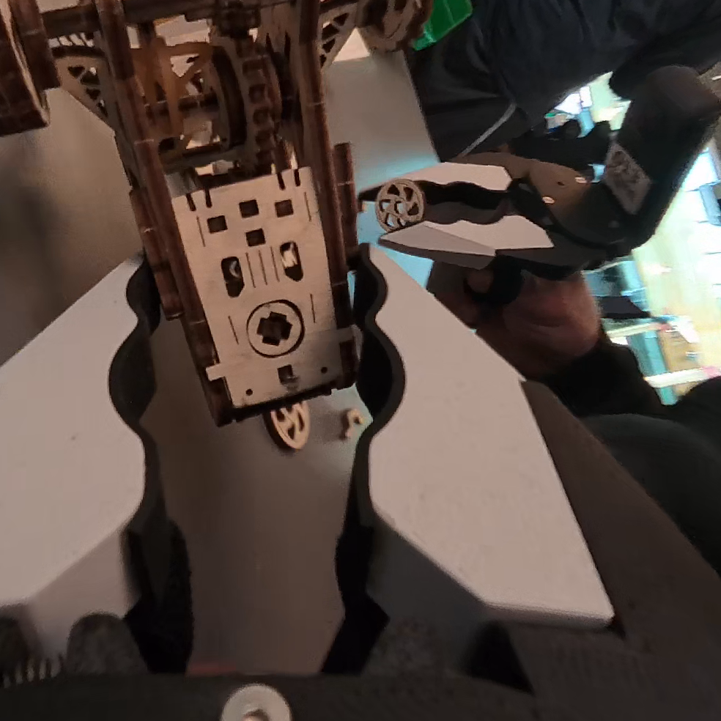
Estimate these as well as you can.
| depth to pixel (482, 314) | 16 inches |
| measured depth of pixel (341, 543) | 10 inches |
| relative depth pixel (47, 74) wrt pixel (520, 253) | -10 inches |
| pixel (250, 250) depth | 5 inches |
